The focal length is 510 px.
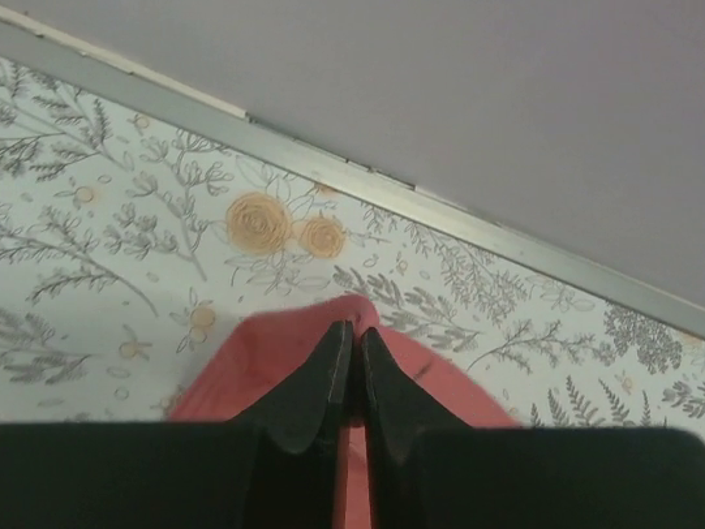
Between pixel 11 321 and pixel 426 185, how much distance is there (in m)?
0.267

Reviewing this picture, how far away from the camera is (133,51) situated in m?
0.308

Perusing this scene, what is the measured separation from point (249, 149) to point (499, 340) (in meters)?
0.209

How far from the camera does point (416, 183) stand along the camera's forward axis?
1.207 feet

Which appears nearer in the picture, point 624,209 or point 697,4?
point 697,4

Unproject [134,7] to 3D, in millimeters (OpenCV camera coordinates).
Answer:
(-115, -136, 272)

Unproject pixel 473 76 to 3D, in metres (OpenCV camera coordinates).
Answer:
(0.061, -0.095, 0.258)

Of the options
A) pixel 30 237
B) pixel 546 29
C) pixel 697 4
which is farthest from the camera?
pixel 30 237

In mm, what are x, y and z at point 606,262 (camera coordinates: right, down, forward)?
(204, -2, 406)

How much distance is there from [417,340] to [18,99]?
270 mm

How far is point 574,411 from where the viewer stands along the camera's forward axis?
35.8 centimetres

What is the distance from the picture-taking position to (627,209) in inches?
13.04

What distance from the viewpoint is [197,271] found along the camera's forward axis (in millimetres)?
294

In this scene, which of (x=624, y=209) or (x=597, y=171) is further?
(x=624, y=209)

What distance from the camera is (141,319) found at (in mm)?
279

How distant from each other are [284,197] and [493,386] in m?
0.185

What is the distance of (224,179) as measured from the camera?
31.1cm

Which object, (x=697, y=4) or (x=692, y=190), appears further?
(x=692, y=190)

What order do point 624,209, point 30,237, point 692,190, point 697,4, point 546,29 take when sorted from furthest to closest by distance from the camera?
point 624,209
point 692,190
point 30,237
point 546,29
point 697,4

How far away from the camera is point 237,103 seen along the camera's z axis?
32.9 centimetres

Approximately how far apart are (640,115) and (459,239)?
0.140m

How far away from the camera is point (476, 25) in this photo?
0.227 m

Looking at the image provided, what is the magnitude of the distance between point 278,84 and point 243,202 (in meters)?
0.073
